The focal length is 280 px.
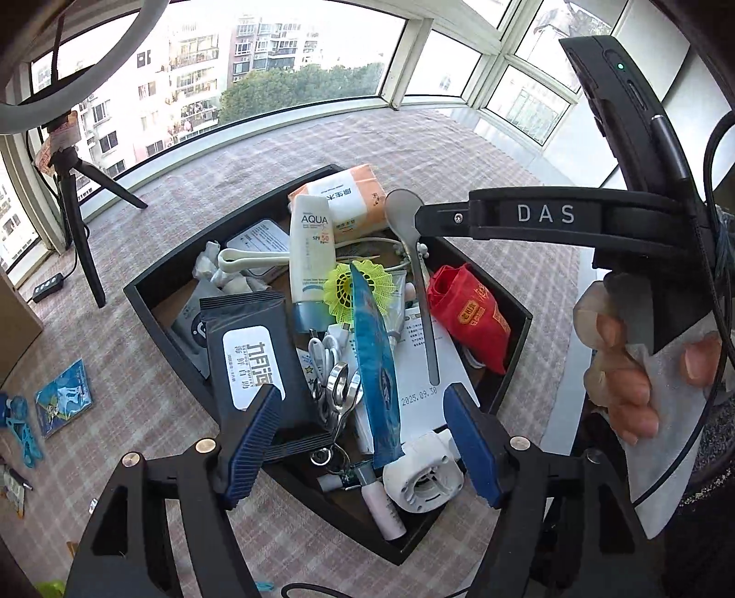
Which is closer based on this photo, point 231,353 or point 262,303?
point 231,353

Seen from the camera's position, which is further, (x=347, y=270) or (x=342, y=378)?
(x=347, y=270)

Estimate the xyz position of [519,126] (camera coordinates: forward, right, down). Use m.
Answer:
(1.043, 0.796, -0.940)

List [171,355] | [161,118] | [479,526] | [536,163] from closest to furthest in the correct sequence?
[171,355] < [479,526] < [161,118] < [536,163]

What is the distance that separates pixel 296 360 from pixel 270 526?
0.156 m

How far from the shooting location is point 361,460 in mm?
219

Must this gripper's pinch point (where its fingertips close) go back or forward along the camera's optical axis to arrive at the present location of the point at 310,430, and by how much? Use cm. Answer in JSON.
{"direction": "forward", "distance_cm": 5.8}

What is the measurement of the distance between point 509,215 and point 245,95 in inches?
22.46

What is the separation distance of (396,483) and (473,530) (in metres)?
0.154

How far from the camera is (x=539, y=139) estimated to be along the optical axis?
1.011 meters

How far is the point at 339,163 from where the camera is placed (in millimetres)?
458

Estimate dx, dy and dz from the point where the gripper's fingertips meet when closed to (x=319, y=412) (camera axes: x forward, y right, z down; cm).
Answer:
(7.1, -3.3, 4.1)

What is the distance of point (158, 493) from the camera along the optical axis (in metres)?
0.057

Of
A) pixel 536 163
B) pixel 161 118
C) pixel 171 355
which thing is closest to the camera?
pixel 171 355

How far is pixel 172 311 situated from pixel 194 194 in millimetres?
204

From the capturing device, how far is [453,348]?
27.7cm

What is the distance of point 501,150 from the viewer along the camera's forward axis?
0.788 metres

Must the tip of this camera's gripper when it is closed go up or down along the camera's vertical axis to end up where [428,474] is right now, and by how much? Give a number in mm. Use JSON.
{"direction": "down", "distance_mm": 91}

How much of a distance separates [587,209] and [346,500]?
26.3 cm

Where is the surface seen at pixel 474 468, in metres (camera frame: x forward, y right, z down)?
(0.078, 0.037, 0.052)

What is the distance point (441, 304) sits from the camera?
0.276 metres

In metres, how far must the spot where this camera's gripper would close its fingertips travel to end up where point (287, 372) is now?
0.097

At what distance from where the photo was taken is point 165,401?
21.2cm

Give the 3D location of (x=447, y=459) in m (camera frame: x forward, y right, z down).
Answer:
(0.177, 0.061, 0.106)

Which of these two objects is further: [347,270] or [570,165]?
[570,165]

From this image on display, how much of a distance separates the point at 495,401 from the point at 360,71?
800 mm

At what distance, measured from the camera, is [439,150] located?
0.609 meters
